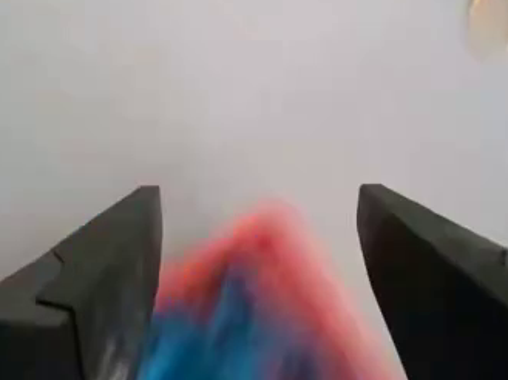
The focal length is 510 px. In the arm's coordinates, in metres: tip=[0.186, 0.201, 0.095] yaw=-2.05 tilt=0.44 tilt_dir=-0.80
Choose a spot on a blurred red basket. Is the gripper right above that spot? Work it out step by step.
Blurred red basket: pixel (294, 275)
Going straight down, the gripper lands at: (206, 182)
Gap right in the image ~ 0.037 m
Gap up in the image ~ -0.039 m
Image right, in the arm's axes = (cos(yaw), sin(yaw)) = (cos(-2.05), sin(-2.05)) = (-0.461, -0.887)
Image up, in the arm's axes = (-sin(yaw), cos(yaw)) = (0.887, -0.461)
Move = gap right * image right + gap up * image up = 0.037 * (-0.461, -0.887) + (-0.039) * (0.887, -0.461) = (-0.052, -0.015) m
Goal = tip + move = (0.186, 0.201) + (-0.052, -0.015) = (0.134, 0.186) m
Distance to move = sqrt((-0.052)**2 + (-0.015)**2) = 0.054 m
Lined up (within 0.02 m)? 0.054 >= 0.02, so no
